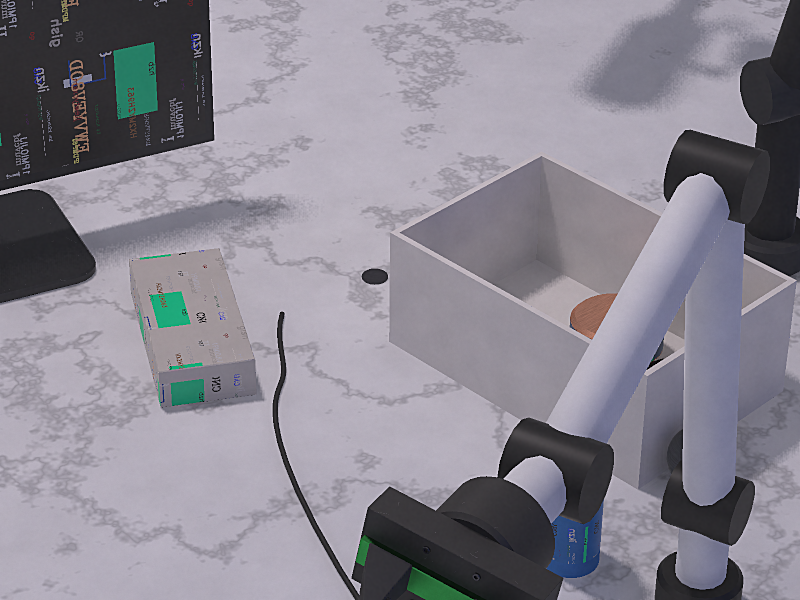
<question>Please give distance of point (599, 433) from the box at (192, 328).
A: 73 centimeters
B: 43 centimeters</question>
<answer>A</answer>
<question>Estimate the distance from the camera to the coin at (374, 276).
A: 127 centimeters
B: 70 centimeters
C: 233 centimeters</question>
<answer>C</answer>
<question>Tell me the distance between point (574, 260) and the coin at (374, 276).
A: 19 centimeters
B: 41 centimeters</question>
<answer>A</answer>
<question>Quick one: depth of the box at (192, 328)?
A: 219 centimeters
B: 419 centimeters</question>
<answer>A</answer>
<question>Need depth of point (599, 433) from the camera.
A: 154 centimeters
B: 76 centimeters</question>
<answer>A</answer>
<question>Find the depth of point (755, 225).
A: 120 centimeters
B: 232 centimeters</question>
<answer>B</answer>
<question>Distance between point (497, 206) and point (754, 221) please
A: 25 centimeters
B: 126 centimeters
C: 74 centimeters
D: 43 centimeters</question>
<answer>A</answer>
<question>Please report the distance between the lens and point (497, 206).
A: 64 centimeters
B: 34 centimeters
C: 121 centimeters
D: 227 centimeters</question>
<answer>D</answer>
